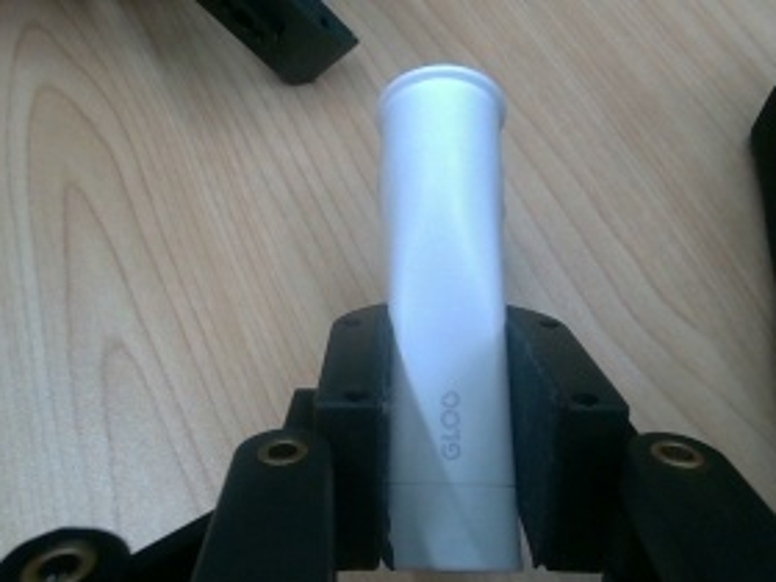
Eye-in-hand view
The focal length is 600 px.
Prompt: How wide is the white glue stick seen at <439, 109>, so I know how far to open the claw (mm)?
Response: 17 mm

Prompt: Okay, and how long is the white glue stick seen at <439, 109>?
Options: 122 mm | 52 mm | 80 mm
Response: 80 mm

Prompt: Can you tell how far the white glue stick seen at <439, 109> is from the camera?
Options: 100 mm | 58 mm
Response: 100 mm

